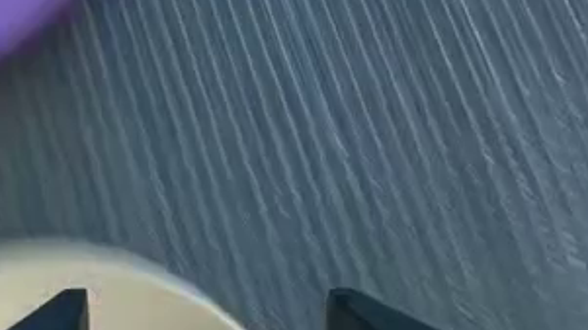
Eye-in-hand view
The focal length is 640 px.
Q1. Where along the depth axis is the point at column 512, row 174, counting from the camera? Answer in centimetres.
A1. 25.7 cm

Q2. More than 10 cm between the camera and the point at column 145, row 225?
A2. yep

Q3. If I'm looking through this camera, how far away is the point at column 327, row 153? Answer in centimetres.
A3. 25.4 cm

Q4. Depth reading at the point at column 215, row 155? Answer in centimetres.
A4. 25.1 cm

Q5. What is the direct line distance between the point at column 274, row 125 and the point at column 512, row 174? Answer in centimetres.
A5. 8.9 cm

